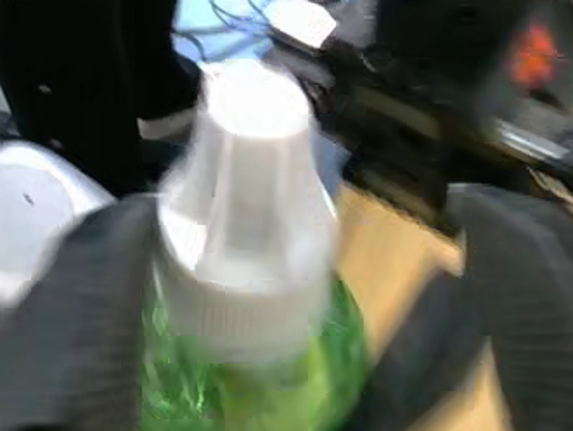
1. What distance separates the point at (42, 288) from the camera (inches)?
Roughly 2.8 in.
2. Less than 2 in from the camera: is that where the point at (274, 343) is?
No.
3. distance camera the point at (229, 395)
[inches]
Around 4.0 in.
4. Distance of the point at (378, 236) from the lens (inches)?
It's roughly 11.2 in from the lens.
